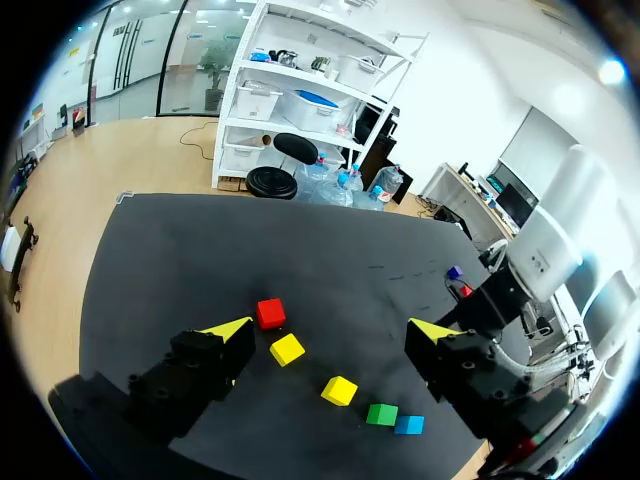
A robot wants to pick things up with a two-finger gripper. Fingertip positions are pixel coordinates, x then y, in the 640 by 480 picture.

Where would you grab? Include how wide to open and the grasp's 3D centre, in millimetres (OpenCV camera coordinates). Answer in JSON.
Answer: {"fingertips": [[314, 381], [355, 399]], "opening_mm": 64, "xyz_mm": [8, 192, 226]}

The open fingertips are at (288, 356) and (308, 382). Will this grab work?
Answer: No

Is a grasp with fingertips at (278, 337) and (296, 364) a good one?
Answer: Yes

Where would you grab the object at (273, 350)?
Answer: [[268, 363], [300, 341]]

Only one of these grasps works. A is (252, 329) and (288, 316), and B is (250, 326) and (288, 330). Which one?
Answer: A

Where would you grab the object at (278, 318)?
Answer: [[250, 321], [286, 313]]

